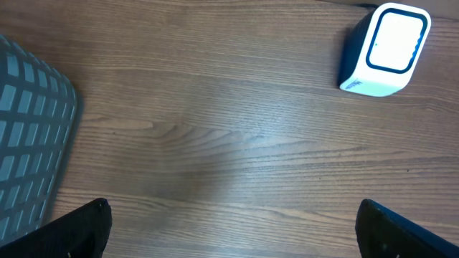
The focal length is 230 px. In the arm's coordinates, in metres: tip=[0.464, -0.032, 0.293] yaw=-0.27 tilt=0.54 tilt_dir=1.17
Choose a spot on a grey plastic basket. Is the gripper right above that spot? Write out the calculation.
Grey plastic basket: at (40, 100)
Spot straight below the gripper: (215, 163)
Error right in the picture ≈ -0.212 m
Error up in the picture ≈ 0.080 m
Picture right, in the arm's axes = (cos(yaw), sin(yaw)) = (cos(-0.27), sin(-0.27)) = (0.964, -0.267)
Picture up, in the arm's axes = (-sin(yaw), cos(yaw)) = (0.267, 0.964)
Move = error right * picture right + error up * picture up = -0.212 * (0.964, -0.267) + 0.080 * (0.267, 0.964) = (-0.183, 0.134) m
Goal = tip + move = (0.464, -0.032) + (-0.183, 0.134) = (0.281, 0.102) m
Length of the move = sqrt((-0.183)^2 + 0.134^2) = 0.227 m
Lined up (within 0.02 m)? 0.227 >= 0.02, so no
